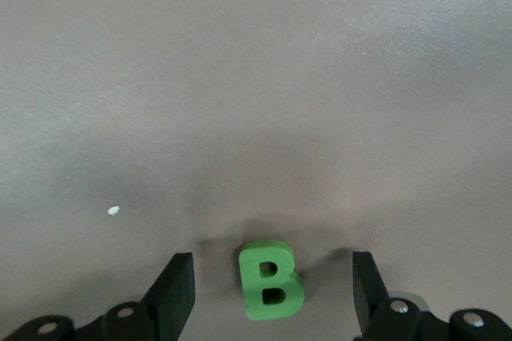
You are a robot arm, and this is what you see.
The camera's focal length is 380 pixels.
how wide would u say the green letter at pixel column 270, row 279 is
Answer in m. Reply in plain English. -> 0.023 m wide.
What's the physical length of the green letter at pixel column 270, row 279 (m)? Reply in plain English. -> It's 0.033 m long.
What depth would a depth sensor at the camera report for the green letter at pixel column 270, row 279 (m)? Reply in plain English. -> I'd estimate 0.154 m.
